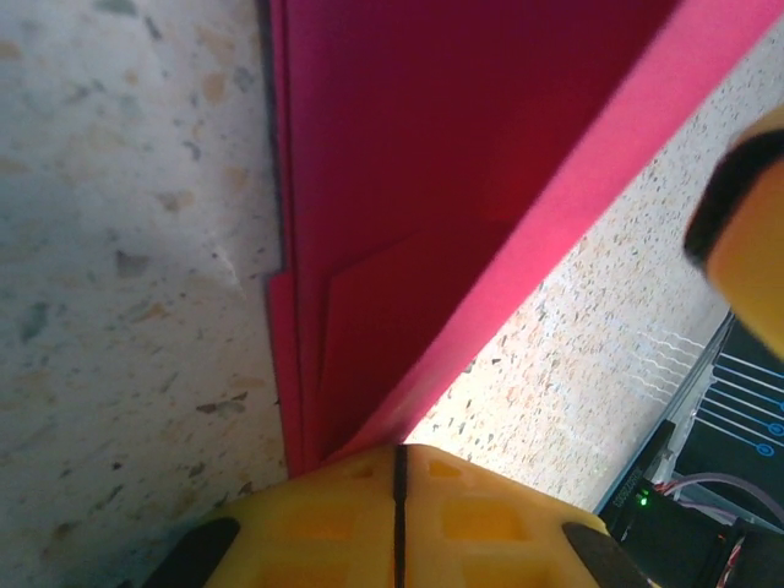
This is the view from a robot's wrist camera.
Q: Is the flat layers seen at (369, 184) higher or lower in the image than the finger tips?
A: higher
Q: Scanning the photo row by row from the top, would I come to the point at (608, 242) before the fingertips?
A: yes
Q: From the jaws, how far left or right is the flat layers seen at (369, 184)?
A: left 3 mm
